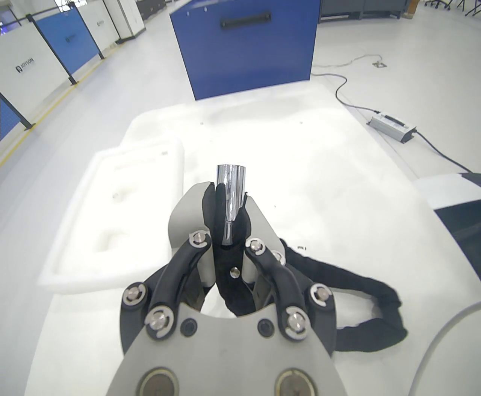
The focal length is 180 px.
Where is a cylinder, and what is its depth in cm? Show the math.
Position in the image: (231, 176)
Edge pixels: (227, 245), (231, 164)
Span in the image = √((231 − 227)² + (245 − 164)²) = 81 px
Real span ≈ 4.9 cm
Depth = focal length × real span ÷ span in the image = 180 × 4.9 ÷ 81 = 10.9 cm
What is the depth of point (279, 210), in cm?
29.4
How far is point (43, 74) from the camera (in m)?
2.542
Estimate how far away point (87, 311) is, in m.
0.243
